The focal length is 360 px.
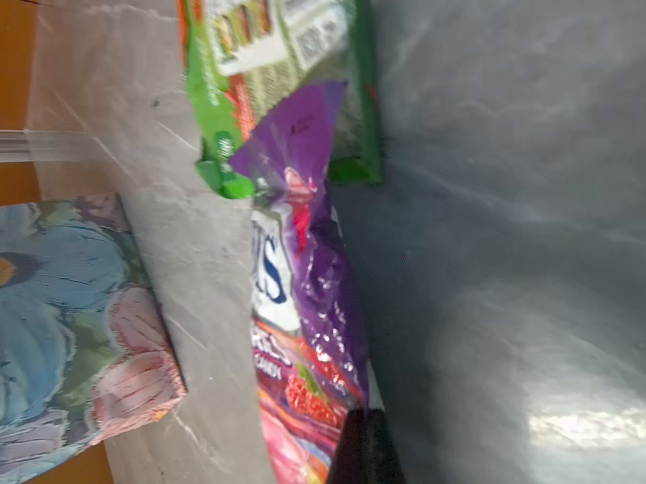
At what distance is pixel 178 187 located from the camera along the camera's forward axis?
28.9 centimetres

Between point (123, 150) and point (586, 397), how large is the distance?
1.309ft

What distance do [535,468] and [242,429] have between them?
0.705 feet

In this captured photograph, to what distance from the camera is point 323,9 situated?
0.445 ft

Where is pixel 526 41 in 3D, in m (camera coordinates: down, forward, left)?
(-0.055, 0.095, -0.059)

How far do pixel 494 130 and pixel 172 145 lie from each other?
24.6 centimetres

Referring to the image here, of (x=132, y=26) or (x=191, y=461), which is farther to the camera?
(x=191, y=461)

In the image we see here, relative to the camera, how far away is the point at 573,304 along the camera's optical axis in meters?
0.10

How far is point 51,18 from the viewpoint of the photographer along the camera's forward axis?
1.584 feet

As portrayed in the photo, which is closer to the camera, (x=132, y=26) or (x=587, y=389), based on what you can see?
(x=587, y=389)

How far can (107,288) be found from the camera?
33.8cm

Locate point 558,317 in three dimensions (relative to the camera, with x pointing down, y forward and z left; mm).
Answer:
(21, 101, -71)

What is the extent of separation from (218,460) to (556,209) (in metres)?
0.32

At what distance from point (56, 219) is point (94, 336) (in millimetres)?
115

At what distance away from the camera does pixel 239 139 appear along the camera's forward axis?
210mm

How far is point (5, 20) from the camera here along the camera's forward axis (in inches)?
20.97

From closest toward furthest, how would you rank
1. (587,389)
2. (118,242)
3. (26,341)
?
(587,389) < (26,341) < (118,242)

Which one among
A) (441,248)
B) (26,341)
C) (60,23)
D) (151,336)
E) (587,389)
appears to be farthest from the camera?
(60,23)

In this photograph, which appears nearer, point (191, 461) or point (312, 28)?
point (312, 28)

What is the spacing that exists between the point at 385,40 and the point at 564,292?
103mm

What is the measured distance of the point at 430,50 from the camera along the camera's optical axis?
0.12 meters

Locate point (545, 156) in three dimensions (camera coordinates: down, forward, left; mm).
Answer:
(-23, 96, -65)

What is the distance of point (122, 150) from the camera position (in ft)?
1.21
